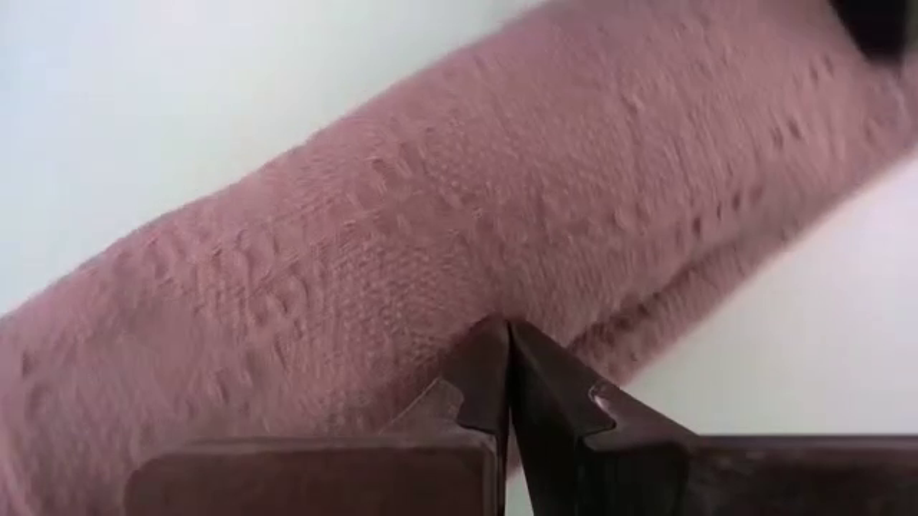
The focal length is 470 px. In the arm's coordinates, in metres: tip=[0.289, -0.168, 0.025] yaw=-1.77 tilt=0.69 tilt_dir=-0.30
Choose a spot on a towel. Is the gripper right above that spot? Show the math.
Towel: pixel (474, 215)
Spot straight below the gripper: (491, 359)
Gap right in the picture ≈ -0.008 m
Gap up in the picture ≈ 0.028 m
Picture right, in the arm's axes = (cos(yaw), sin(yaw)) = (cos(-1.77), sin(-1.77)) = (-0.198, -0.980)
Picture up, in the arm's axes = (-sin(yaw), cos(yaw)) = (0.980, -0.198)
Move = gap right * picture right + gap up * picture up = -0.008 * (-0.198, -0.980) + 0.028 * (0.980, -0.198) = (0.029, 0.002) m
New position = tip + move = (0.289, -0.168) + (0.029, 0.002) = (0.318, -0.166) m
Length of the move = sqrt(0.029^2 + 0.002^2) = 0.029 m
Lined up (within 0.02 m)? 0.029 >= 0.02, so no
